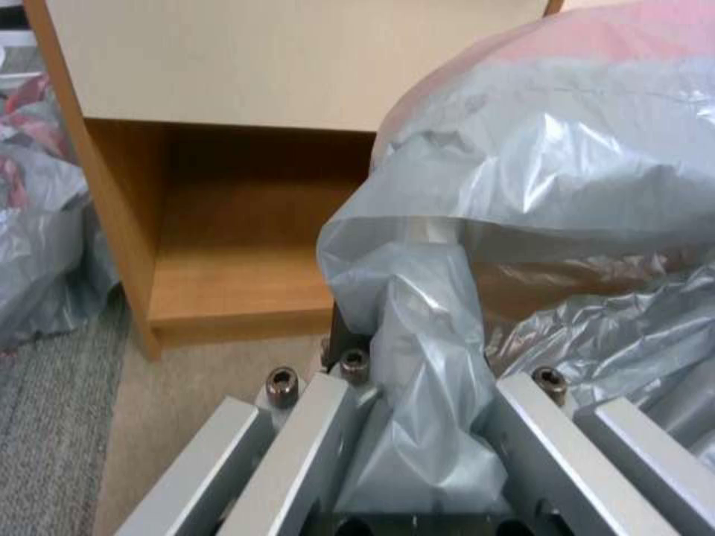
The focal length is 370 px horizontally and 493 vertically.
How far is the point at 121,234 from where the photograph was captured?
35.9 centimetres

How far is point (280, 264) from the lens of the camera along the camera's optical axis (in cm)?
51.5

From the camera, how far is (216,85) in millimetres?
285

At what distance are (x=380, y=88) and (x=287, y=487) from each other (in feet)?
0.96

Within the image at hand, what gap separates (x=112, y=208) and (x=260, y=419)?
331mm

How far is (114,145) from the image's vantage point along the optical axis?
0.34 meters

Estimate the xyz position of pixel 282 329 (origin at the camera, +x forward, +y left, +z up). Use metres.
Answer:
(0.517, 0.106, -0.066)

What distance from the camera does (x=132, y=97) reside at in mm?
277

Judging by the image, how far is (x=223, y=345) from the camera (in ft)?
1.66

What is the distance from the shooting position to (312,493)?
0.07m

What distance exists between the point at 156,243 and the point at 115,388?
0.479ft

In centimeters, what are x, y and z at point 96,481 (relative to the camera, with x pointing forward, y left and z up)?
(40.1, 29.0, -17.8)

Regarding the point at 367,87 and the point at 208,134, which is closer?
the point at 367,87

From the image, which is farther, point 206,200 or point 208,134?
point 208,134

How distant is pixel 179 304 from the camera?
45.3cm

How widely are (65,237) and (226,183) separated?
215 millimetres

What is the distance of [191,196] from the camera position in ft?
1.80

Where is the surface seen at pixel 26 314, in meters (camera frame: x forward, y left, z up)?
(0.422, 0.386, -0.042)

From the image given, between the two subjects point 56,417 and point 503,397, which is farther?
point 56,417

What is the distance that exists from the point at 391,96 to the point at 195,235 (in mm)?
329

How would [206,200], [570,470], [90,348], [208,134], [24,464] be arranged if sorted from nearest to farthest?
1. [570,470]
2. [24,464]
3. [90,348]
4. [206,200]
5. [208,134]

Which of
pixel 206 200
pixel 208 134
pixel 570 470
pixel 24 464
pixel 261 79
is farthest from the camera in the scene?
pixel 208 134

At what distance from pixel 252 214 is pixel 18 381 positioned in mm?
320
